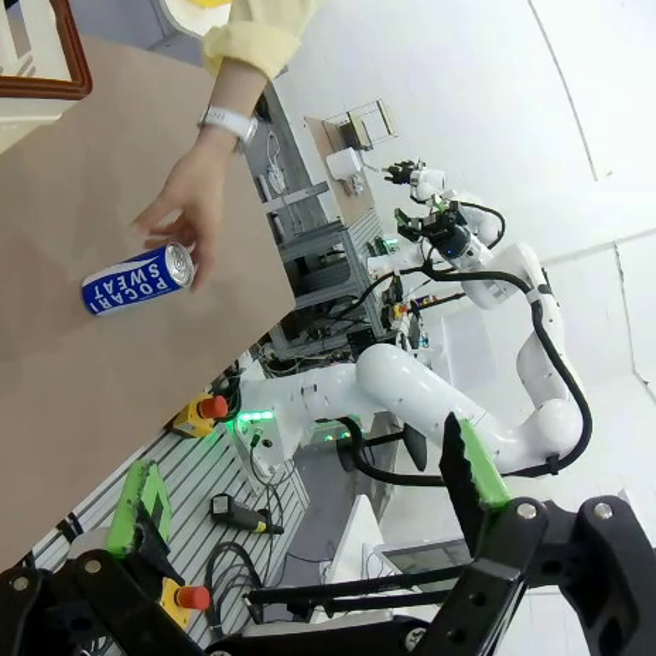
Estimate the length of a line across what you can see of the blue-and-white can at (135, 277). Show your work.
Physical span ≈ 4.8 cm
Opposite edges: (130, 259), (143, 300)
Apparent span = √((143 − 130)² + (300 − 259)²) = 43 px
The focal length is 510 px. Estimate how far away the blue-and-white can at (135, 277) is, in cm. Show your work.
Distance from the camera = focal length × physical span / apparent span = 510 × 4.8 / 43 = 56.9 cm
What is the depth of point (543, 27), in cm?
343.3
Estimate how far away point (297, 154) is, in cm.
491.2
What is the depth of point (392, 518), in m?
3.840
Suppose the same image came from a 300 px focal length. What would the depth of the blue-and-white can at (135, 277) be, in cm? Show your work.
Distance from the camera = focal length × physical span / apparent span = 300 × 4.8 / 43 = 33.5 cm
